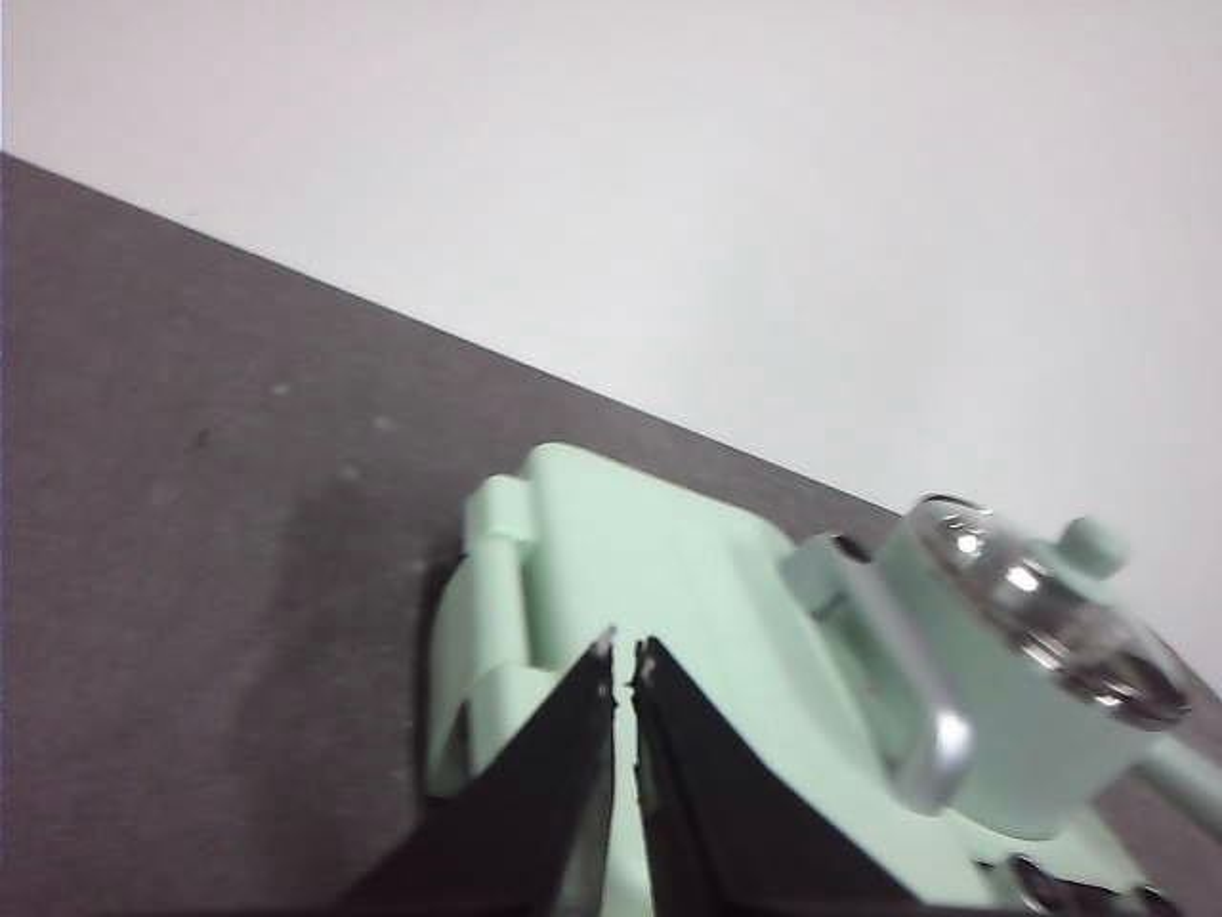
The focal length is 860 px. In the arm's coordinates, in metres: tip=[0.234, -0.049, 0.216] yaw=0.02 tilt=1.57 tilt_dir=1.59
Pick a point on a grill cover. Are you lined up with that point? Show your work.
Grill cover: at (648, 574)
Where the gripper would land if lowered straight down: below the image
Error right in the image: about 0.057 m
Error up in the image: about 0.231 m
Image right, in the arm's axes = (cos(yaw), sin(yaw)) = (cos(0.02), sin(0.02)) = (1.000, 0.020)
Image up, in the arm's axes = (-sin(yaw), cos(yaw)) = (-0.020, 1.000)
Move = error right * image right + error up * image up = 0.057 * (1.000, 0.020) + 0.231 * (-0.020, 1.000) = (0.052, 0.232) m
Goal = tip + move = (0.234, -0.049) + (0.052, 0.232) = (0.286, 0.183) m
Length of the move = sqrt(0.052^2 + 0.232^2) = 0.238 m
Lined up (within 0.02 m)? 0.238 >= 0.02, so no
